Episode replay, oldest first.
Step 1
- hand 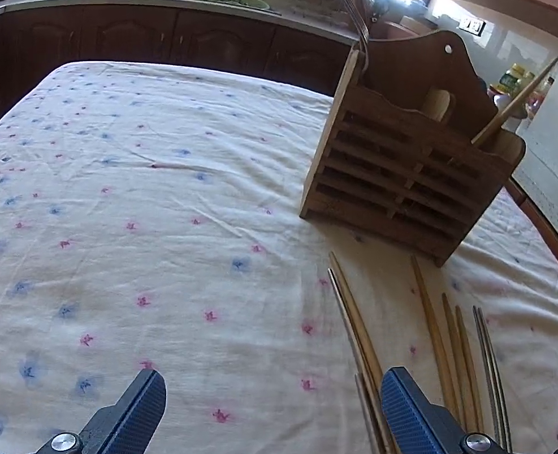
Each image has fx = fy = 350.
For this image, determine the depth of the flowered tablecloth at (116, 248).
20.0 cm

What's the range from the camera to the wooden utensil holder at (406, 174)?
24.6 cm

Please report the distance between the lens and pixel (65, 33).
95.5 cm

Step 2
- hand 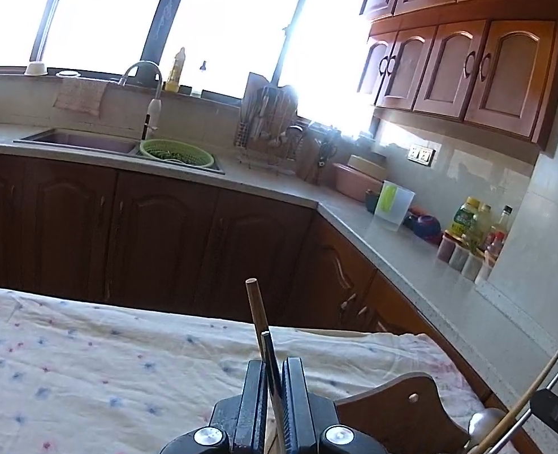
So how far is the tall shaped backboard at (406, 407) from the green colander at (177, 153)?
129.2 cm

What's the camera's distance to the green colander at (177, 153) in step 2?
131.0 cm

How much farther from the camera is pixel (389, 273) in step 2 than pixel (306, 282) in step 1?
57.9 cm

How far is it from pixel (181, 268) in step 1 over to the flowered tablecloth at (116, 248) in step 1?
4.4 cm

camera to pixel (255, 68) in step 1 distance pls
120.9 cm

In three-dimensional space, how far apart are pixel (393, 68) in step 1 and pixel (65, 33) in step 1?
125.9 cm

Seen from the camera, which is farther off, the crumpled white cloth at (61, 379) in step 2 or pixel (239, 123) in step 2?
pixel (239, 123) in step 2

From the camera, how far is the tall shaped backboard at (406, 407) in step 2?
17.4 cm

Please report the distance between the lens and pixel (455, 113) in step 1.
26.0 cm

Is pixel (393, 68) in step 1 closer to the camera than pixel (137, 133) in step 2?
yes

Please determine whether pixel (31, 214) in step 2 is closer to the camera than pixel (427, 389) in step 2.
no

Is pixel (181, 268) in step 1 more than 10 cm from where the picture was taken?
yes

